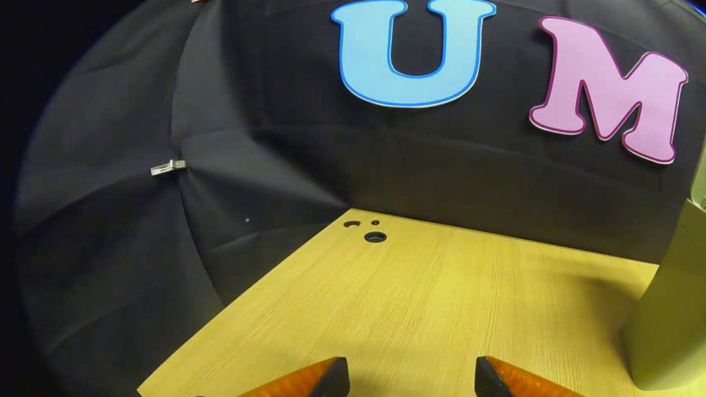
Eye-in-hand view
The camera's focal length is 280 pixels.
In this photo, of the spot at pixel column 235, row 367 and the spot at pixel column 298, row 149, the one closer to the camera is the spot at pixel column 235, row 367.
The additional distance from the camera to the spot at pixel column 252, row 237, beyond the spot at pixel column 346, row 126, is 0.157 meters.
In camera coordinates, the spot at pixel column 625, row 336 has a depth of 0.221 meters.
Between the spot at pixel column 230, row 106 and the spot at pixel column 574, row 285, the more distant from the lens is the spot at pixel column 230, row 106.
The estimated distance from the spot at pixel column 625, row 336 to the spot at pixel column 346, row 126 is 0.766 meters.
